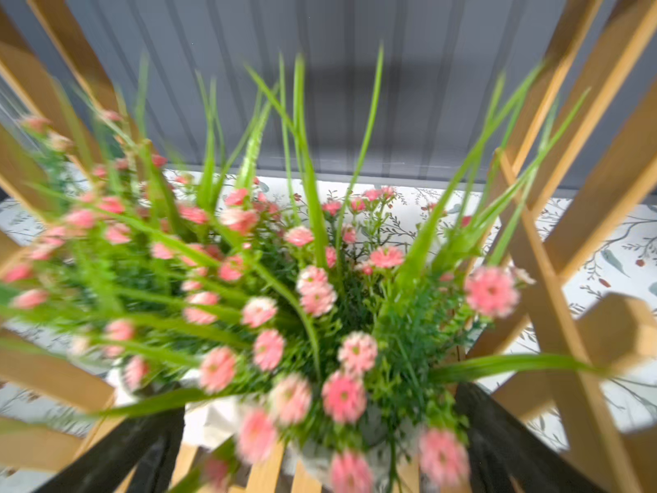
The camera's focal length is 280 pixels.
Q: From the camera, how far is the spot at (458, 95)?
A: Approximately 13.9 in.
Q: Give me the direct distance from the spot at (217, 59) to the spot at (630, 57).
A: Straight line: 16.9 in.
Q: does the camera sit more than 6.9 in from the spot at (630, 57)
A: Nope.
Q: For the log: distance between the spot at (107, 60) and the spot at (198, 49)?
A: Looks like 6.4 in.
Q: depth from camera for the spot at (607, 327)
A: 3.5 in.
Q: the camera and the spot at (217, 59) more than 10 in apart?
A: Yep.
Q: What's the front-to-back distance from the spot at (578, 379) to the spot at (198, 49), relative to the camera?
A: The spot at (198, 49) sits 11.3 in further back.
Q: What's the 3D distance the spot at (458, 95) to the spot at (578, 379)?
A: Looks like 13.9 in.
